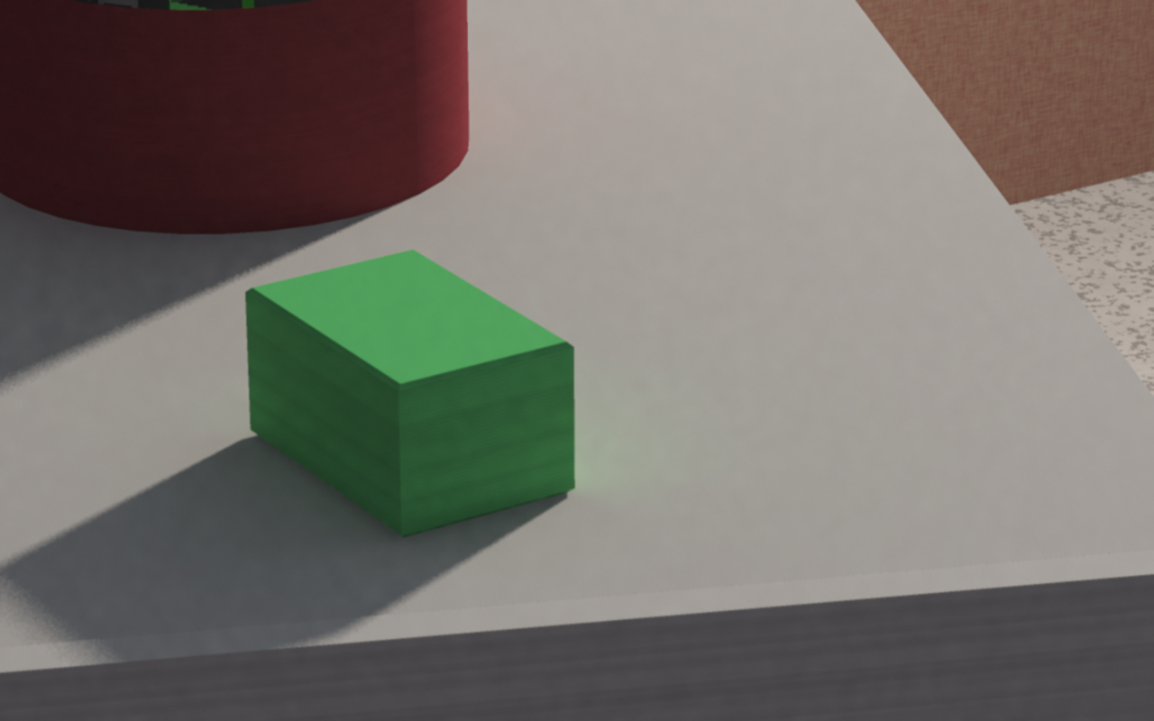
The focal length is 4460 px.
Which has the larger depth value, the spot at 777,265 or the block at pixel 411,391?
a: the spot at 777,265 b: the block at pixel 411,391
a
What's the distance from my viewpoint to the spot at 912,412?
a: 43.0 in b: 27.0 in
b
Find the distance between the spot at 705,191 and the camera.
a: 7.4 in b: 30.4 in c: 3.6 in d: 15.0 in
b
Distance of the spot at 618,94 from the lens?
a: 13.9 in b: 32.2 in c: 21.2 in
b
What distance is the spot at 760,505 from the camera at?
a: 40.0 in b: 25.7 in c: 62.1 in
b
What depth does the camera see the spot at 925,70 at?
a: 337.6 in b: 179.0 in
b
